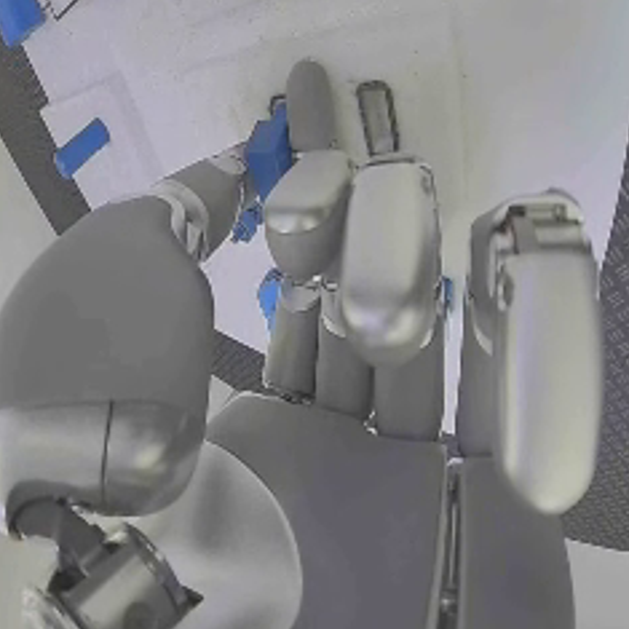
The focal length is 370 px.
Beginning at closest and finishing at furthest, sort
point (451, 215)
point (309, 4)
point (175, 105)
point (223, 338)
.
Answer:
point (309, 4)
point (451, 215)
point (175, 105)
point (223, 338)

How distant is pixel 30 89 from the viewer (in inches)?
10.81

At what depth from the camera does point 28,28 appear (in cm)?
16.2

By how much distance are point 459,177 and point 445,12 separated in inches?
1.82

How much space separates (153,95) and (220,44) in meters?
0.069

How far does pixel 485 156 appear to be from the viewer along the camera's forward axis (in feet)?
0.361

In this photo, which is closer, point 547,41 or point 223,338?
point 547,41

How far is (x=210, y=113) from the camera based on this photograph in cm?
15.8

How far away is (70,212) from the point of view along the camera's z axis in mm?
438

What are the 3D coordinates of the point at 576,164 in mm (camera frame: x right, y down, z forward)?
(83, -31, 95)

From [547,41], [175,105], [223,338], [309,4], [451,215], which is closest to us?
[547,41]

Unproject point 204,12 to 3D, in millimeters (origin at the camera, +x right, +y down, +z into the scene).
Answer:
(-41, -93, 114)

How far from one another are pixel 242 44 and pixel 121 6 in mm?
82

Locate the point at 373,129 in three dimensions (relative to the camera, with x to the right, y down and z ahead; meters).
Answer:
(0.021, -0.049, 0.116)

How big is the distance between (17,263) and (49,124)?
1.110m

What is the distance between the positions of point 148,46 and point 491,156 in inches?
6.47

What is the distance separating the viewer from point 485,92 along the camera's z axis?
0.313ft

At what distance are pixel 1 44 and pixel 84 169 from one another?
0.614 ft

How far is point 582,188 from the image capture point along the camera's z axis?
9.9 centimetres

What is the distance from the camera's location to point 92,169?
0.258 metres

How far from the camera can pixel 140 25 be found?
0.464 feet

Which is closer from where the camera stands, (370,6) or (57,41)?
(370,6)
